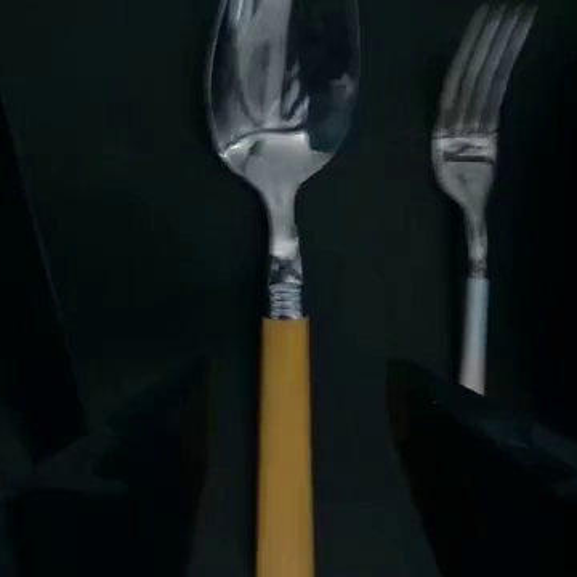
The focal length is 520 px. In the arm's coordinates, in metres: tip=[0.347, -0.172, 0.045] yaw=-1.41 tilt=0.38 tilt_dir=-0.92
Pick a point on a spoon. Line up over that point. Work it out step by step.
Spoon: pixel (282, 80)
Where the gripper would land: (239, 330)
Error right in the picture ≈ 0.010 m
Error up in the picture ≈ 0.069 m
Picture right, in the arm's axes = (cos(yaw), sin(yaw)) = (cos(-1.41), sin(-1.41)) = (0.160, -0.987)
Picture up, in the arm's axes = (-sin(yaw), cos(yaw)) = (0.987, 0.160)
Move = error right × picture right + error up × picture up = 0.010 × (0.160, -0.987) + 0.069 × (0.987, 0.160) = (0.070, 0.001) m
Goal = tip + move = (0.347, -0.172) + (0.070, 0.001) = (0.417, -0.171) m
Distance to move = √(0.070² + 0.001²) = 0.070 m
Already lined up (within 0.02 m)? 0.070 ≥ 0.02, so no
